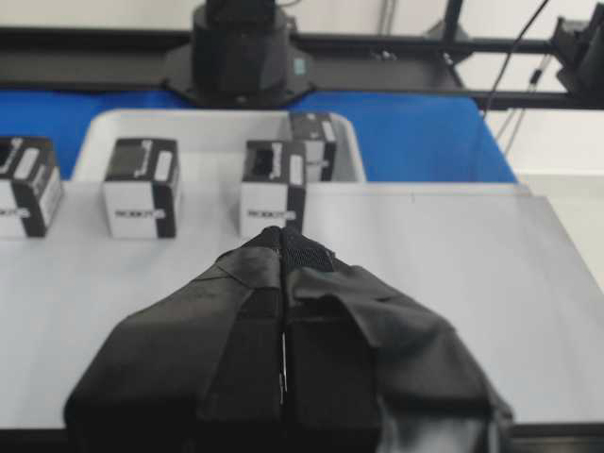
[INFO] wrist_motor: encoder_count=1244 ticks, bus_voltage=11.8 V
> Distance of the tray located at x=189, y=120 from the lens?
0.661 m
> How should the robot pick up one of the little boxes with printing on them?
It should open its fingers, line them up with two opposite sides of the box, and squeeze gently so the box isn't crushed.
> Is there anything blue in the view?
Yes, there is a blue surface toward the back.
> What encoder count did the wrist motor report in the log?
The wrist motor reported an encoder count of 1244 ticks.
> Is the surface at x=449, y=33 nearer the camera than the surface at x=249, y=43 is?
No
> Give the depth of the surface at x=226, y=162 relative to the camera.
0.656 m
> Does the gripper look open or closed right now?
The gripper looks closed, with its dark fingers meeting at the tips.
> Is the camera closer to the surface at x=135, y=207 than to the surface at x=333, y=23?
Yes
